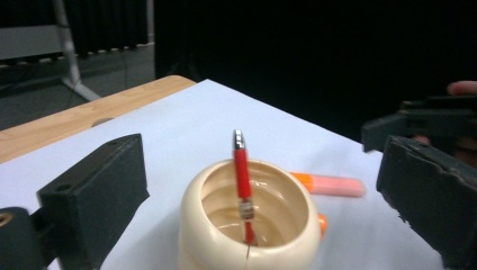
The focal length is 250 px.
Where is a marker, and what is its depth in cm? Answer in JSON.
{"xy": [323, 185], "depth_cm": 32.8}
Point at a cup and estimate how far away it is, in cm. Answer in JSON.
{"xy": [213, 248], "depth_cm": 14.7}
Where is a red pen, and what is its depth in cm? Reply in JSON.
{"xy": [244, 189], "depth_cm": 19.6}
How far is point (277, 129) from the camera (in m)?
0.448
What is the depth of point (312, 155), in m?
0.401
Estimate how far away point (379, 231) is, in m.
0.298
